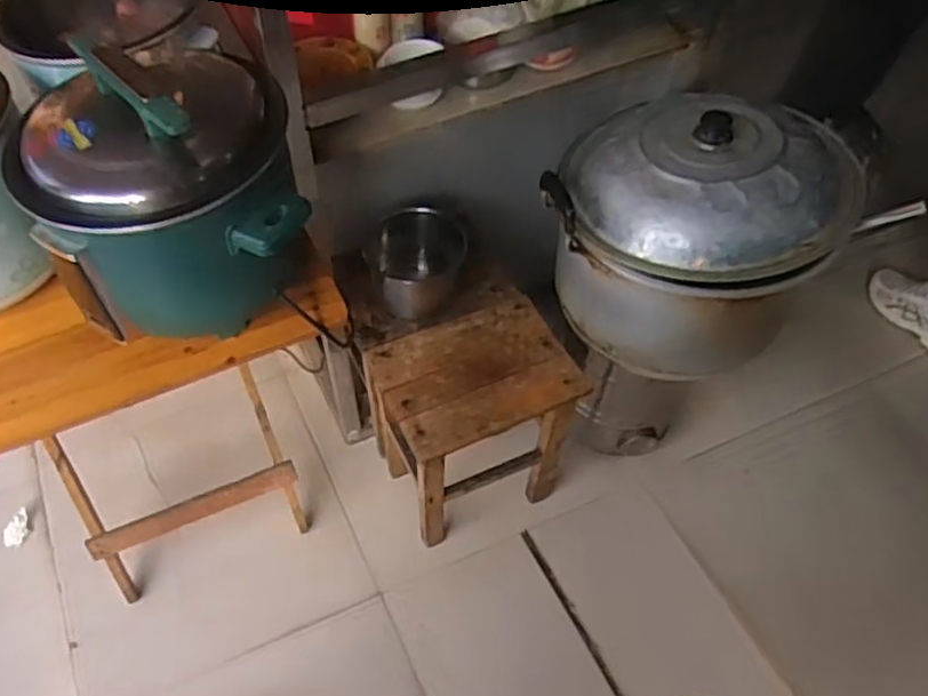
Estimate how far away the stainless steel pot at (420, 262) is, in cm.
130.8
